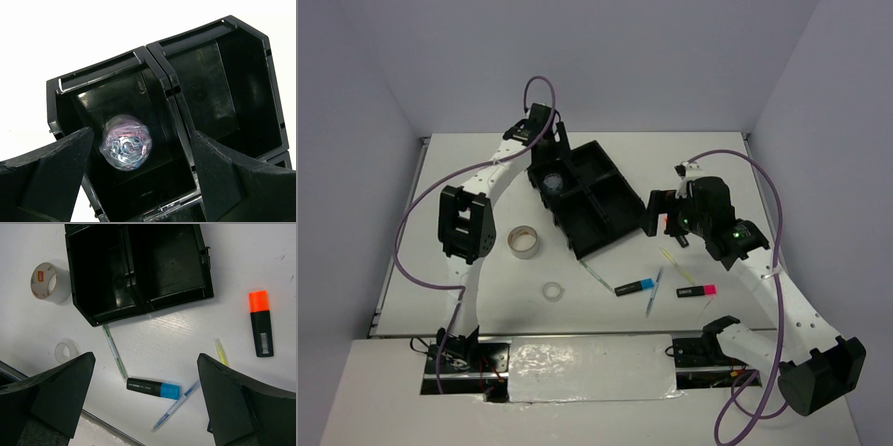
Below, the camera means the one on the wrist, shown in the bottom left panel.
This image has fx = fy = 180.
Which one is more in the foreground, the green pen at 114,351 or the yellow pen at 221,351?
a) the green pen b) the yellow pen
b) the yellow pen
From the camera's point of view, which is nearer: the beige tape roll at 49,281 or the blue-capped marker at 153,389?
a) the blue-capped marker b) the beige tape roll
a) the blue-capped marker
The blue pen at 177,404 and the orange-capped marker at 260,323: which of them is farther from the lens?
a) the blue pen b) the orange-capped marker
a) the blue pen
